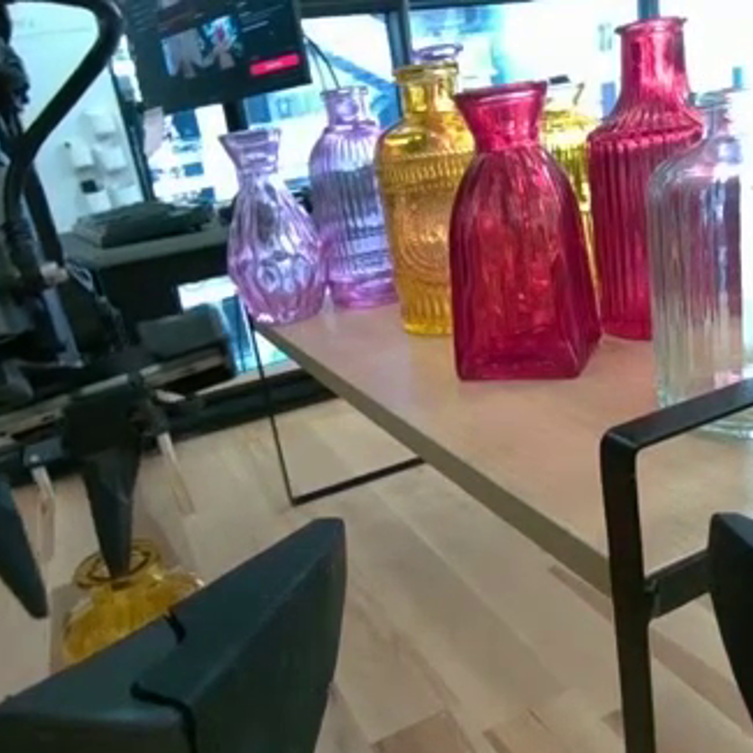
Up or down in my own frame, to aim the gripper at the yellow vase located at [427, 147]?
up
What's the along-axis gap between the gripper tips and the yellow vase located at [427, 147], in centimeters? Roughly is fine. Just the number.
28
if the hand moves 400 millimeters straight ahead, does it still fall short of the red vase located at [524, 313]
no
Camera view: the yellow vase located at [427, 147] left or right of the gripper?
left
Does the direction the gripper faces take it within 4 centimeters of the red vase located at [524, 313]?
yes
